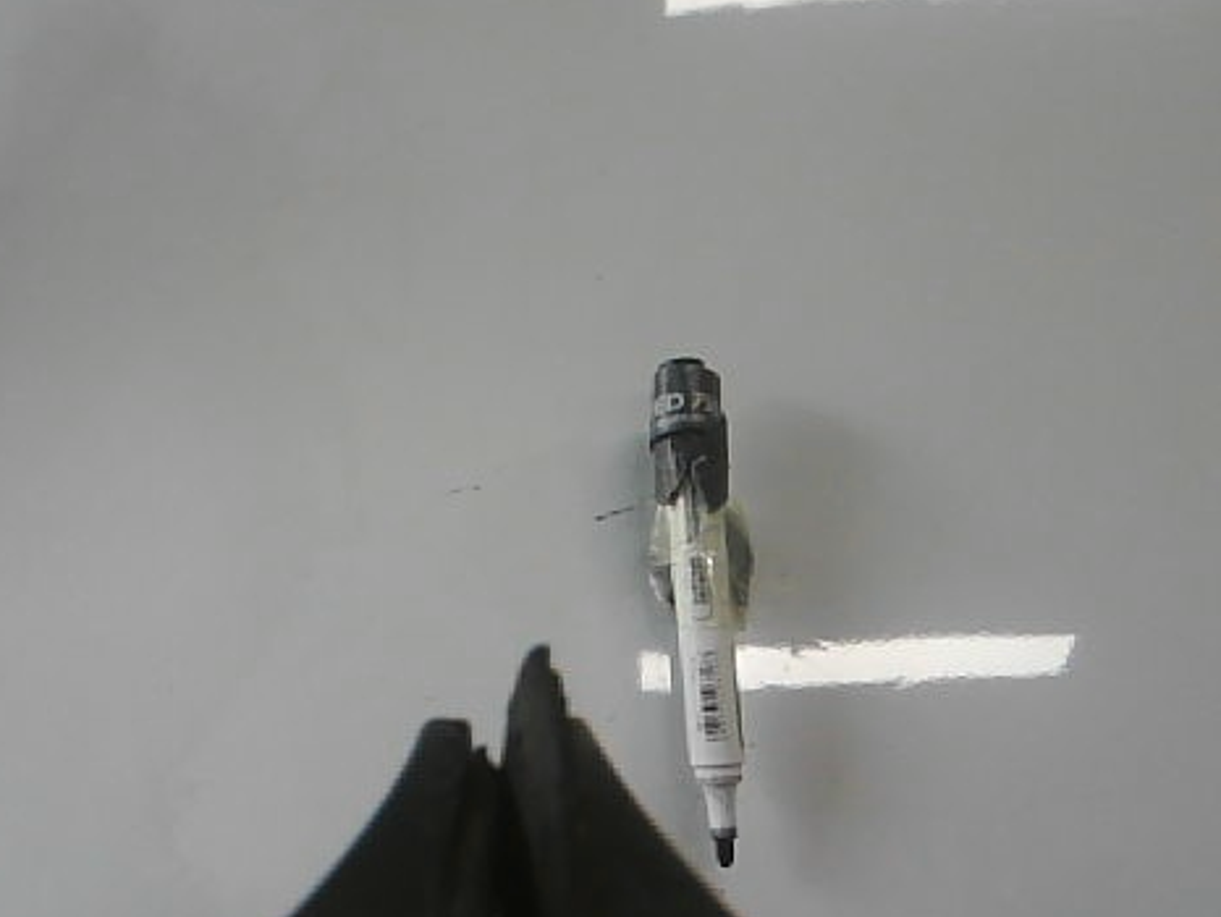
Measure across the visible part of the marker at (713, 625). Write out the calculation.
Actual size: about 11.6 cm
Endpoints: (675, 359), (737, 784)
Apparent size = sqrt((737 - 675)^2 + (784 - 359)^2) = 429 px
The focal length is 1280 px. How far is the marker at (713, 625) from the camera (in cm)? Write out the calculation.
Distance from the camera = focal length * actual size / apparent size = 1280 * 11.6 / 429 = 34.6 cm
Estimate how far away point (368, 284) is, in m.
0.397
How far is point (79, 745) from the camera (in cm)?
37.2
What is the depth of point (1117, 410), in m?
0.376
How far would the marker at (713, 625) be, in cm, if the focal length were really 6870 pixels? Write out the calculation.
Distance from the camera = focal length * actual size / apparent size = 6870 * 11.6 / 429 = 185.8 cm
